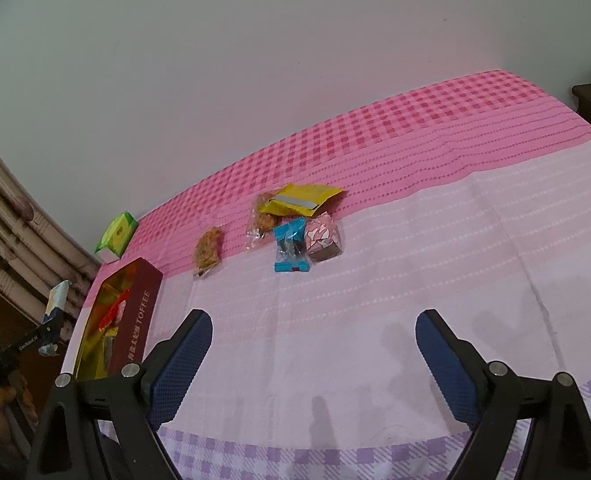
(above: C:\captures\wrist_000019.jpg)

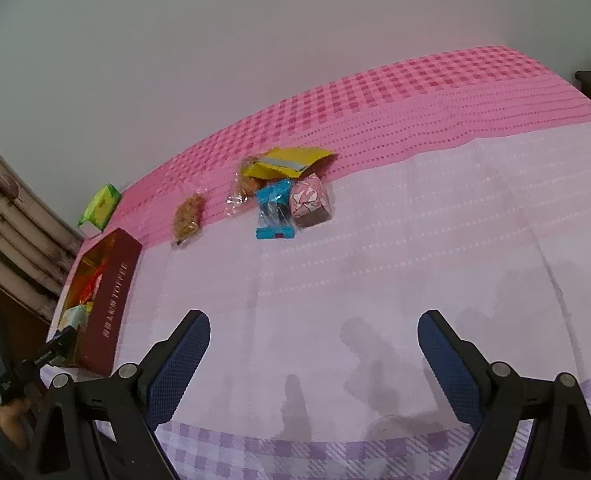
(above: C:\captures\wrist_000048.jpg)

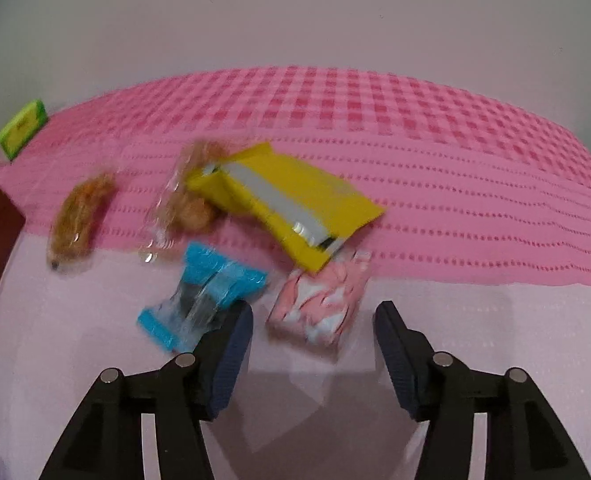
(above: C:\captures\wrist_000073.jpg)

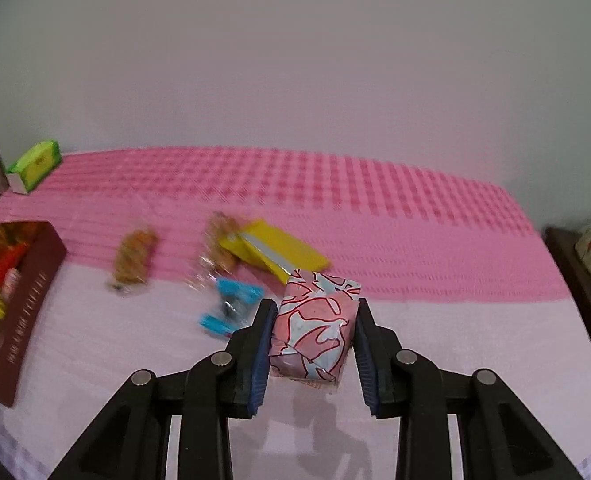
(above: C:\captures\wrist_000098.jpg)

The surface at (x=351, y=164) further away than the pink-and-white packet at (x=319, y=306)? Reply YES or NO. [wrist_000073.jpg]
YES
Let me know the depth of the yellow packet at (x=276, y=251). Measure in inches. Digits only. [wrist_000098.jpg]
10.5
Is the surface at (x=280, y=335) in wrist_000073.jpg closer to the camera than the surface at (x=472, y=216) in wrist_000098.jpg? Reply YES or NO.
YES
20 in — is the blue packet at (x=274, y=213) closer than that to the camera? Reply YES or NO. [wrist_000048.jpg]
YES
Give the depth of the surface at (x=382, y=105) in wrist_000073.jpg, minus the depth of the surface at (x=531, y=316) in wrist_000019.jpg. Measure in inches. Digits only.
3.8
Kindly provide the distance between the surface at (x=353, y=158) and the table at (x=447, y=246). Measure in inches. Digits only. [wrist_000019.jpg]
8.3
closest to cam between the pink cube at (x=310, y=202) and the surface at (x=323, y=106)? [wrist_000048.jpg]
pink cube at (x=310, y=202)
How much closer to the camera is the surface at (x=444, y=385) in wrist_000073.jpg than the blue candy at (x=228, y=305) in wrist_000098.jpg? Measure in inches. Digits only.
6.7
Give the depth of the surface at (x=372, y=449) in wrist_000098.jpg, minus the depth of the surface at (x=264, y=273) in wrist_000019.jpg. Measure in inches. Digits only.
-6.4
